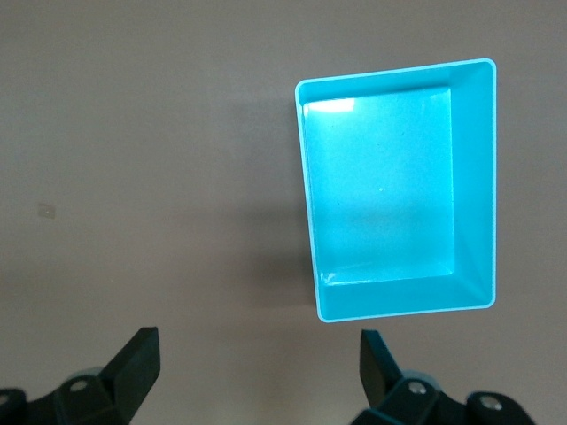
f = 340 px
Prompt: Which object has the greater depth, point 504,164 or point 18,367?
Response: point 18,367

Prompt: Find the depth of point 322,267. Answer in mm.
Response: 558 millimetres

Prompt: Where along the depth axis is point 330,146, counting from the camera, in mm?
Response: 523 millimetres

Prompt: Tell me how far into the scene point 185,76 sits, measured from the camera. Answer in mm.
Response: 510 millimetres

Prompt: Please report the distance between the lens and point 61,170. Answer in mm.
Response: 541 millimetres

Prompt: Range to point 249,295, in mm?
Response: 569 millimetres

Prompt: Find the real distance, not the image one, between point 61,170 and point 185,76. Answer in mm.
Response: 250 millimetres

